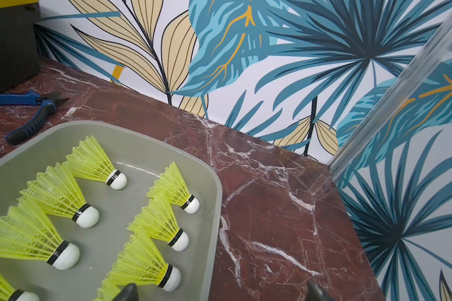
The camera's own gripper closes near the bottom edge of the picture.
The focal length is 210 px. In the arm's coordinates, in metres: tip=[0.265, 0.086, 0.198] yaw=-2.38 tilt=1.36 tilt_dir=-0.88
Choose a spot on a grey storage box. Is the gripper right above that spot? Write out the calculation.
Grey storage box: at (212, 248)
Spot straight below the gripper: below the image
Error right in the image: about 0.027 m
Error up in the image: about 0.098 m
Image right, in the arm's axes = (cos(yaw), sin(yaw)) = (cos(-2.38), sin(-2.38)) = (-0.724, -0.690)
Image up, in the arm's axes = (-sin(yaw), cos(yaw)) = (0.690, -0.724)
Move = error right * image right + error up * image up = 0.027 * (-0.724, -0.690) + 0.098 * (0.690, -0.724) = (0.048, -0.090) m
Target = tip + move = (0.265, 0.086) + (0.048, -0.090) = (0.313, -0.004) m
Length of the move = sqrt(0.048^2 + (-0.090)^2) = 0.102 m
Lined up (within 0.02 m)? 0.102 >= 0.02, so no
